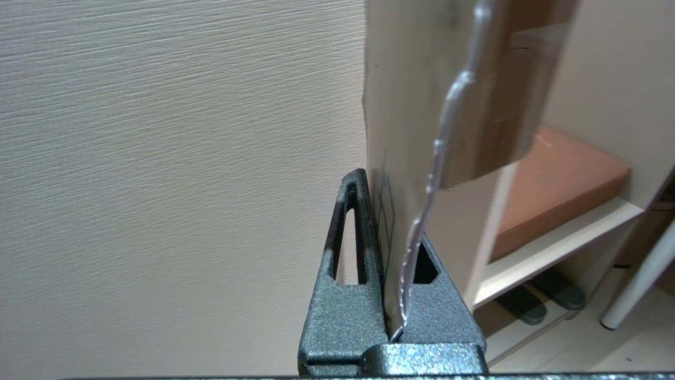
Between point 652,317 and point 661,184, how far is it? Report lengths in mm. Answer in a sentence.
Going straight from point 661,184 to point 652,317 covers 544 mm.
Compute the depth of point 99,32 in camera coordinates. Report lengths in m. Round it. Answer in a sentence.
From the lens, point 99,32 is about 0.10 m away.
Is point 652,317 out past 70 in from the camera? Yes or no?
no
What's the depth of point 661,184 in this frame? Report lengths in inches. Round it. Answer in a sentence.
Point 661,184 is at a depth of 29 in.
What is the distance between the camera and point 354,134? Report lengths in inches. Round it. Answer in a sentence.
Point 354,134 is at a depth of 7 in.
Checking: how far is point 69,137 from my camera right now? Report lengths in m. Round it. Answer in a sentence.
Point 69,137 lies at roughly 0.11 m from the camera.
